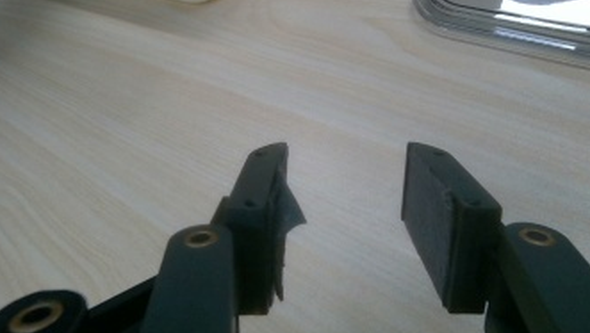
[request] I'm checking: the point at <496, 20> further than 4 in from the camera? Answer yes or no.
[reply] yes
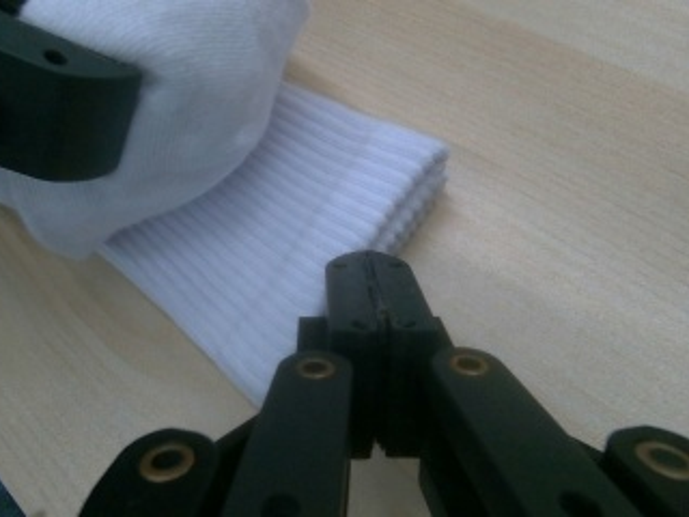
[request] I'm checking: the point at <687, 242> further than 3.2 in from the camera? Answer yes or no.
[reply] yes
